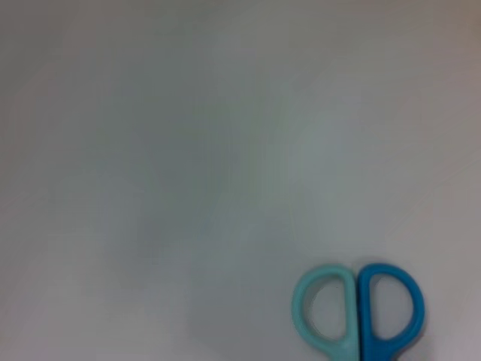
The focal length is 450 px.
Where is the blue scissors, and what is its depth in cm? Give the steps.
Position in the image: (368, 347)
Endpoints: (291, 312), (424, 312)
Size in pixels = 424 − 291 = 133 px
Physical size ≈ 5.3 cm
Distance from the camera = focal length × physical size ÷ size in pixels = 450 × 5.3 ÷ 133 = 17.9 cm
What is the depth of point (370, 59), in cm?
20.1
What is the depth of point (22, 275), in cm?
19.4
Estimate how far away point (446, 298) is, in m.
0.19
